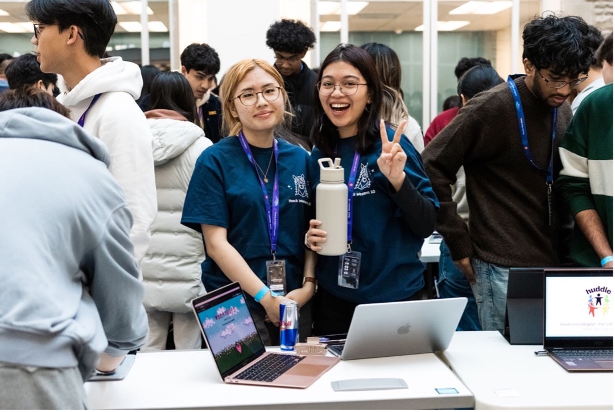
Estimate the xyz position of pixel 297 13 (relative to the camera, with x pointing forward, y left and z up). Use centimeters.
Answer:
(711, 10, 198)

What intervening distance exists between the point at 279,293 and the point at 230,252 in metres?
0.20

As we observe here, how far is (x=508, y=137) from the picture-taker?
244 cm

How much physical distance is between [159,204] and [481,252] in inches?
55.8

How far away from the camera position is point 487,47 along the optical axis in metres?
7.68

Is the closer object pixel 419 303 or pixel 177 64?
pixel 419 303

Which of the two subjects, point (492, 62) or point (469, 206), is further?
point (492, 62)

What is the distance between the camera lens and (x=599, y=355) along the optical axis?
2.07m

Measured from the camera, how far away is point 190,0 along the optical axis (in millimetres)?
6953

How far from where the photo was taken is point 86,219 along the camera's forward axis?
1.32 m

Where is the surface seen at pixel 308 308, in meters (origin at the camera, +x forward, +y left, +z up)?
(2.34, 0.00, -0.35)

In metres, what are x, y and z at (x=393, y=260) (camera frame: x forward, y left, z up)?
(2.21, -0.28, -0.18)

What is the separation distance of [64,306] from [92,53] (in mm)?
1012

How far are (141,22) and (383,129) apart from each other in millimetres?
5670

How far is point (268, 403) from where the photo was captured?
1739 millimetres

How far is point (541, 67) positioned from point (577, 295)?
2.59 feet

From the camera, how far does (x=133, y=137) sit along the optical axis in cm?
201

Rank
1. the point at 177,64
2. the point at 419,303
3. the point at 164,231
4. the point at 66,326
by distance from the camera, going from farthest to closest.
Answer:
the point at 177,64 > the point at 164,231 > the point at 419,303 > the point at 66,326

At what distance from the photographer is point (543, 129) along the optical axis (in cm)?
248

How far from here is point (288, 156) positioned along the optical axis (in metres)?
2.34

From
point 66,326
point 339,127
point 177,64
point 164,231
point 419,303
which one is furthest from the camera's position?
point 177,64

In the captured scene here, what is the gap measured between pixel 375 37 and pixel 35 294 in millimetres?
6733

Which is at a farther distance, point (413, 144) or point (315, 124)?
point (413, 144)
